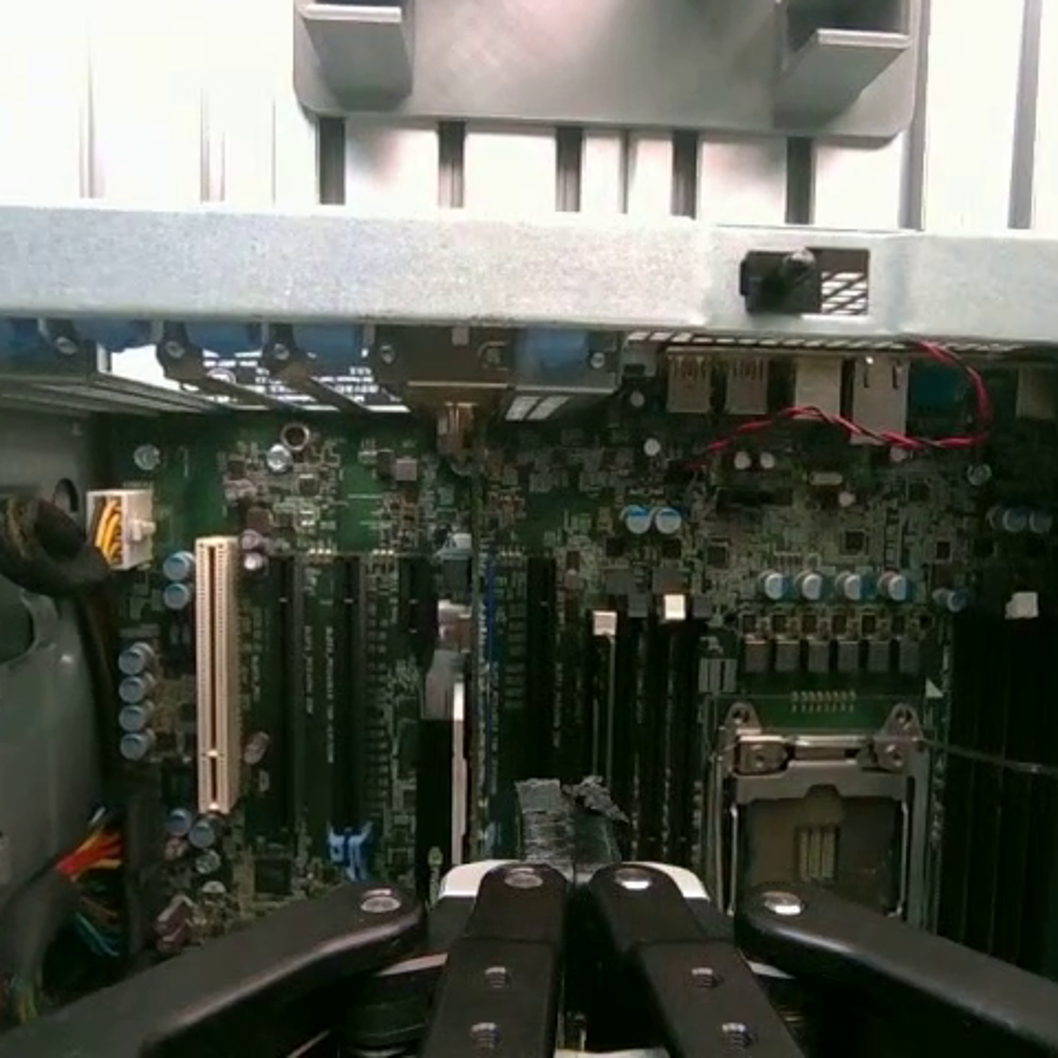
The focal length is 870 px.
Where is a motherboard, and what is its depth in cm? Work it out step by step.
Position in the image: (382, 629)
Opposite edges: (120, 671), (953, 634)
Span in the image = √((953 − 120)² + (671 − 634)²) = 834 px
Physical span ≈ 27.2 cm
Distance = focal length × physical span / span in the image = 870 × 27.2 / 834 = 28.4 cm
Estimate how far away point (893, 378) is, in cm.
25.4
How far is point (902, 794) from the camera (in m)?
0.288
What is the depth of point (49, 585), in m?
0.217
